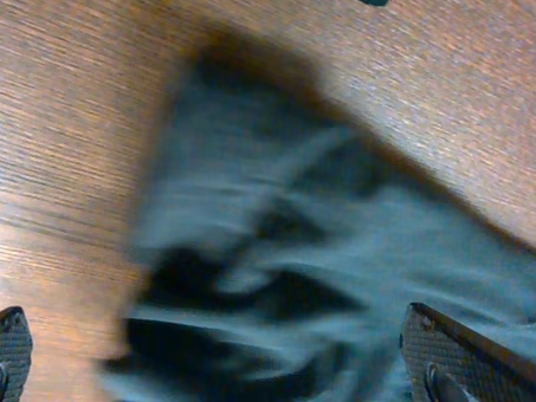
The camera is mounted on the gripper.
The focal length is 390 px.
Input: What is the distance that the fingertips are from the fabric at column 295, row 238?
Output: 11 centimetres
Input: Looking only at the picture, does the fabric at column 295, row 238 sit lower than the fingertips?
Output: no
